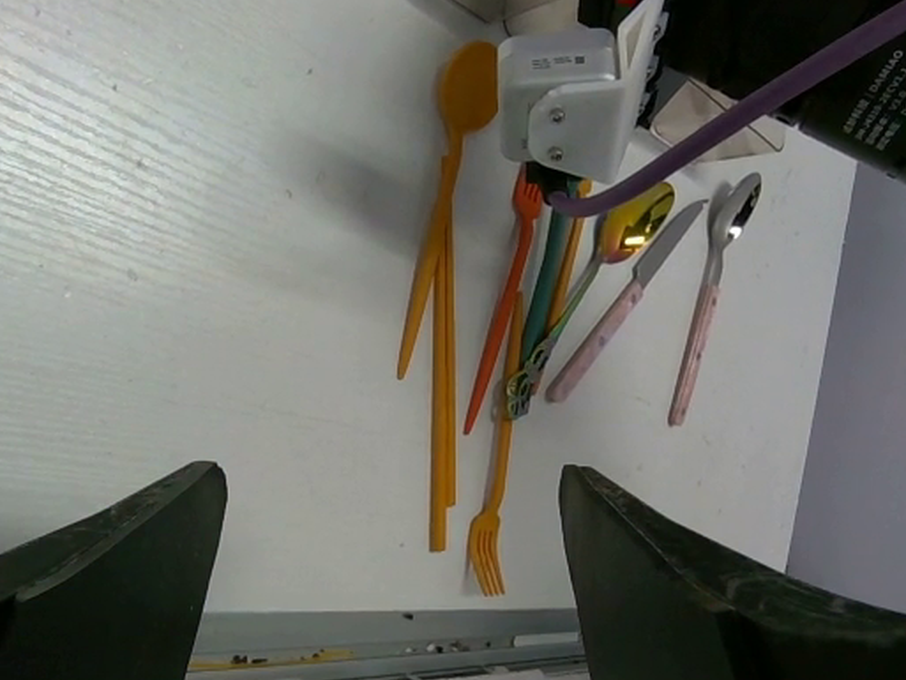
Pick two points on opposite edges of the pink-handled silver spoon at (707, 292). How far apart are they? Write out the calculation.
Actual size ≈ 18.1 cm
Opposite edges: (673, 395), (745, 178)
Size in pixels = √((745 - 673)² + (395 - 178)²) = 229 px
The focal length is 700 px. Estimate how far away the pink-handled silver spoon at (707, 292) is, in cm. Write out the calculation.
Depth = focal length × actual size / size in pixels = 700 × 18.1 / 229 = 55.3 cm
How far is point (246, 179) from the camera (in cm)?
29.4
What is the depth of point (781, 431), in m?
0.69
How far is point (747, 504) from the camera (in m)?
0.65
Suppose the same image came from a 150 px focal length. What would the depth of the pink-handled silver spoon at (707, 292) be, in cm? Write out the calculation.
Depth = focal length × actual size / size in pixels = 150 × 18.1 / 229 = 11.9 cm
